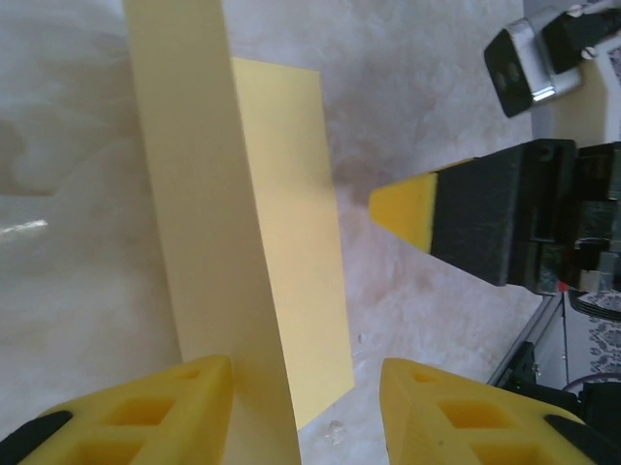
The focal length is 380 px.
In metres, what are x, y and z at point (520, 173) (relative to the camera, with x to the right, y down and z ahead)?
(0.083, -0.024, 0.145)

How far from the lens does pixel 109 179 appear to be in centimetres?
13.6

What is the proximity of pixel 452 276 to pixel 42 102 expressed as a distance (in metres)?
0.32

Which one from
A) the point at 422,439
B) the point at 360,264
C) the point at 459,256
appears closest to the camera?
the point at 422,439

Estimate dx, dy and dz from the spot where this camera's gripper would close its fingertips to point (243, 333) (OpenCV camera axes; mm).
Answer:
(-16, -10, 1)

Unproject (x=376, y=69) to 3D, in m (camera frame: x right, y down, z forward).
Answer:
(0.048, -0.111, 0.253)

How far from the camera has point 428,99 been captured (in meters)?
0.30

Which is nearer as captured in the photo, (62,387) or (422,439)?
(422,439)

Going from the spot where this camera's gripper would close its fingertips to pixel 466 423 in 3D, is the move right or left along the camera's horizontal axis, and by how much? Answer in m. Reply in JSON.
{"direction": "right", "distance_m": 0.030}

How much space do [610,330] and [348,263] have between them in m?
0.64

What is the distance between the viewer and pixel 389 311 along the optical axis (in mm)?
267

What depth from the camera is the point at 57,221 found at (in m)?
0.12

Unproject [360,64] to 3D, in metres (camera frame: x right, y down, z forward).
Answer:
(0.036, -0.109, 0.240)

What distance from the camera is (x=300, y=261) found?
0.20m

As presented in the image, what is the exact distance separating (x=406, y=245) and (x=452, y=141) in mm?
121

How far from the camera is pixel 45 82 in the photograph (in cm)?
12.2

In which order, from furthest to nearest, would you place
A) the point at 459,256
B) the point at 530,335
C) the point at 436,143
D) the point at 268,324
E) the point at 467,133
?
the point at 530,335 → the point at 467,133 → the point at 436,143 → the point at 459,256 → the point at 268,324

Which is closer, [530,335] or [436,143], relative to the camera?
[436,143]

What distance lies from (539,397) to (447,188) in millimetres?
355

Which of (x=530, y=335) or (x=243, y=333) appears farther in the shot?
(x=530, y=335)

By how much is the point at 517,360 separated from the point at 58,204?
1.630ft

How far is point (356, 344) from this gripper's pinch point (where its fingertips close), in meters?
0.15

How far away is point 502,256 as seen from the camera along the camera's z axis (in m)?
0.15

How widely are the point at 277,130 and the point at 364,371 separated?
0.16 meters

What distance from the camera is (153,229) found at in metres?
0.15

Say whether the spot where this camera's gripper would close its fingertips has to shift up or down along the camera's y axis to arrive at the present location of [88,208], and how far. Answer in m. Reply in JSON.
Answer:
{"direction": "up", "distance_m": 0.044}

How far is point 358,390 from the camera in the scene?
0.24 m
